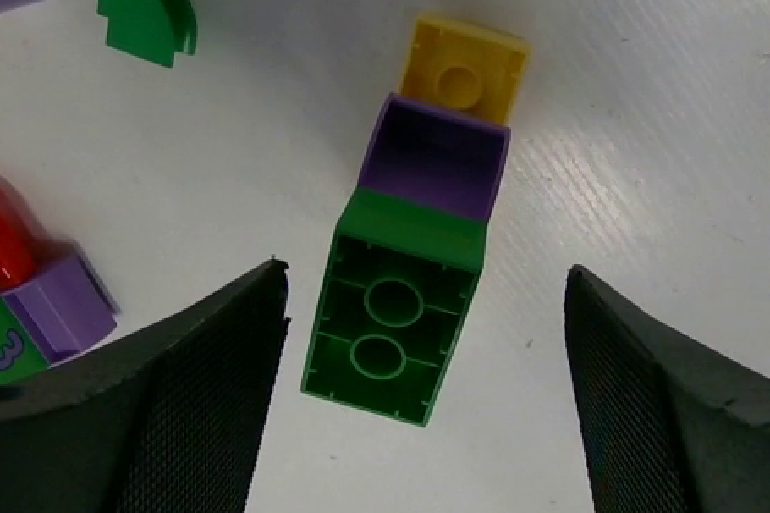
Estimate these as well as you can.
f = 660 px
Sliding the green lego near 144,5 away from the yellow lego near 464,66? Push it left or right, as the camera sees it?
Left
If the arm must approach the green lego near 144,5 from the side without crossing over the yellow lego near 464,66 in the image, should it come from the right or left?
Left
